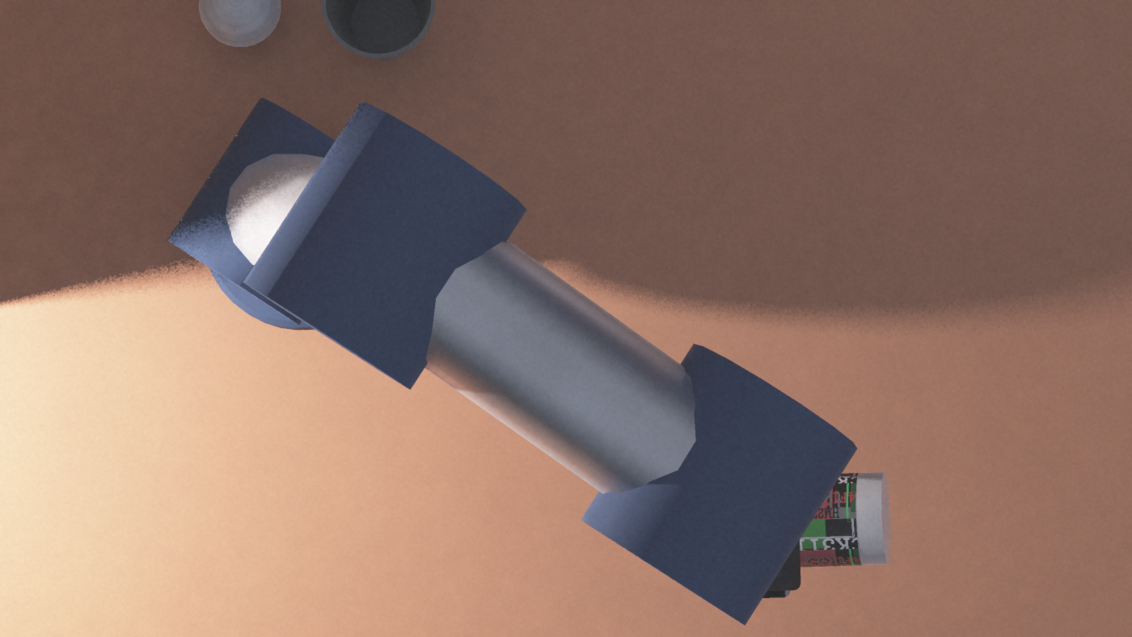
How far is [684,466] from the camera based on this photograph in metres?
1.514

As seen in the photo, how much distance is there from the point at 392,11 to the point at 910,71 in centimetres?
36.7

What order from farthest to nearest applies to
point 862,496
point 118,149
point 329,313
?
point 118,149
point 862,496
point 329,313

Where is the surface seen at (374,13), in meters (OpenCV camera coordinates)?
(-0.134, -0.215, 2.102)

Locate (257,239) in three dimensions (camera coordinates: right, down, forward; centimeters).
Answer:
(-17.9, -4.6, 173.6)

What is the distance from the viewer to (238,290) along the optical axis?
2.058m

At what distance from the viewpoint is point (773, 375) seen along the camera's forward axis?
2.091 metres

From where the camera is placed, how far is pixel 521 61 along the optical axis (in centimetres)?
210.5

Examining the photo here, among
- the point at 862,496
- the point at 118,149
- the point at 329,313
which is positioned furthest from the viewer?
the point at 118,149

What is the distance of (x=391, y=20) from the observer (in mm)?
2102

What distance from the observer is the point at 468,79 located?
6.902 feet

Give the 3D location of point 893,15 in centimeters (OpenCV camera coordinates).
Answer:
(23.1, -21.3, 210.8)

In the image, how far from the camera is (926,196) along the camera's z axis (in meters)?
2.099

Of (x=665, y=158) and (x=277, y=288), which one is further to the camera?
(x=665, y=158)

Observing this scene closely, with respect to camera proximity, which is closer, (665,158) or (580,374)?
(580,374)

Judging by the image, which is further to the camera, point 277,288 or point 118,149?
point 118,149

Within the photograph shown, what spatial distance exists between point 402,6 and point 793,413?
0.689 m

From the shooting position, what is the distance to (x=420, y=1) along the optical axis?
2.077 metres

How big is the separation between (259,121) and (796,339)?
1.410ft

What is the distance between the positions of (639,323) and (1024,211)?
282mm

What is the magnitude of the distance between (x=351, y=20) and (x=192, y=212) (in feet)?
0.860

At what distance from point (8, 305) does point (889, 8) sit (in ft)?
2.141

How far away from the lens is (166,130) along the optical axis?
2.100 m
